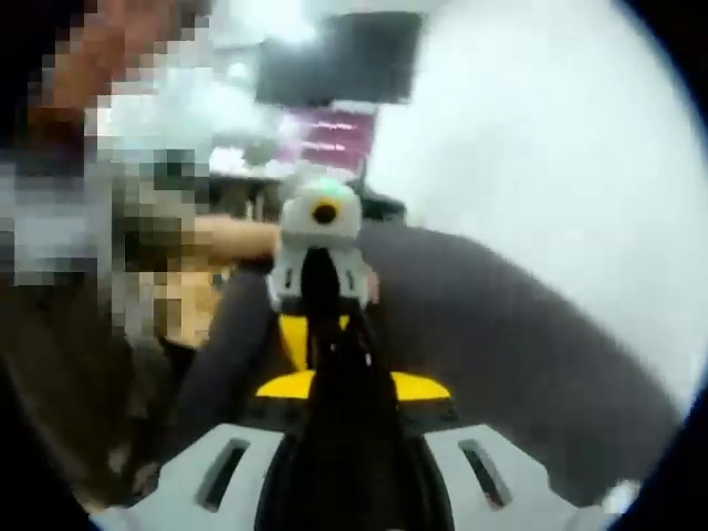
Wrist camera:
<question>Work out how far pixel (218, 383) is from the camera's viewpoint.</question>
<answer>approximately 5.2 inches</answer>
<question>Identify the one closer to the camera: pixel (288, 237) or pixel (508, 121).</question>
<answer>pixel (288, 237)</answer>
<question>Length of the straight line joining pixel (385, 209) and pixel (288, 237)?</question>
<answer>approximately 49.8 inches</answer>
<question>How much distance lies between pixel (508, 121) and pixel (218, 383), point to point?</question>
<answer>approximately 37.8 inches</answer>
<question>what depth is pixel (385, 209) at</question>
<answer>approximately 55.6 inches</answer>
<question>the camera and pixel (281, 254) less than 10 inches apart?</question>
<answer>yes</answer>
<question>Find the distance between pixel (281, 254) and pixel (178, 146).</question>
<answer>approximately 111.4 inches</answer>
